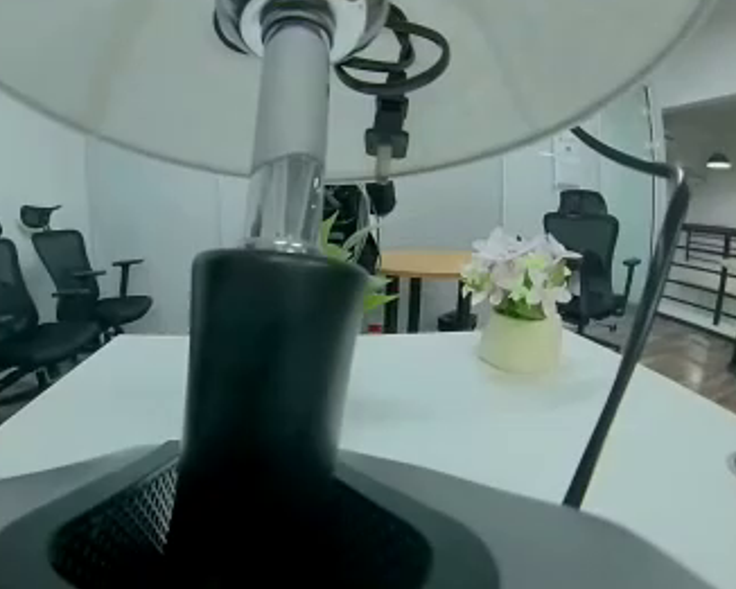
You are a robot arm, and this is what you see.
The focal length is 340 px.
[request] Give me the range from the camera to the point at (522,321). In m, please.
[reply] 0.484m.
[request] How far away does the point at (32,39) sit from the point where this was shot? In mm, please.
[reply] The depth is 72mm.
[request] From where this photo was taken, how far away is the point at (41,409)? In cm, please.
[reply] Around 25.9cm.
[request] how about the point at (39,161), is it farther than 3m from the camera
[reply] no
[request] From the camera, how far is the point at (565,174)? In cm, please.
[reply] Approximately 262.7cm.
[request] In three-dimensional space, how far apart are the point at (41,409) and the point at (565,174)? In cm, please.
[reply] Approximately 324.5cm.
